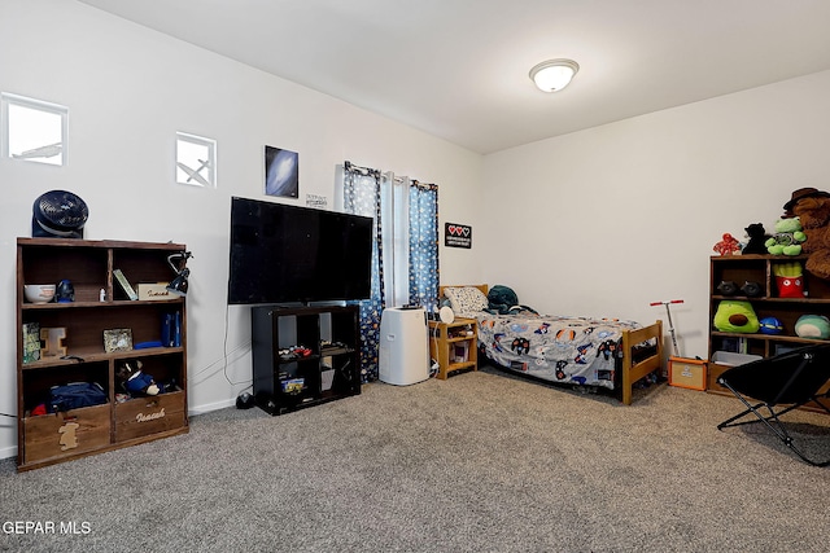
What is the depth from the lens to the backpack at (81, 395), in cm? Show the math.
Edges: (48, 401), (105, 390)
True size across the view ≈ 31.1 cm
Size in the image = √((105 - 48)² + (401 - 390)²) = 58 px
Focal length ≈ 390 px
Depth = focal length · true size / size in the image = 390 · 31.1 / 58 = 209.1 cm
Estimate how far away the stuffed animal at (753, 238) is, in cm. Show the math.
Edges: (755, 223), (755, 254)
True size across the view ≈ 25.2 cm
Size in the image = 254 - 223 = 31 px
Depth = focal length · true size / size in the image = 390 · 25.2 / 31 = 317.0 cm
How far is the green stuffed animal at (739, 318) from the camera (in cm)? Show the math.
Edges: (712, 320), (759, 320)
True size across the view ≈ 37.3 cm
Size in the image = 759 - 712 = 47 px
Depth = focal length · true size / size in the image = 390 · 37.3 / 47 = 309.5 cm
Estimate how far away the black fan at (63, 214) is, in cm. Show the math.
Edges: (32, 214), (89, 214)
True size across the view ≈ 30.1 cm
Size in the image = 89 - 32 = 57 px
Depth = focal length · true size / size in the image = 390 · 30.1 / 57 = 205.9 cm
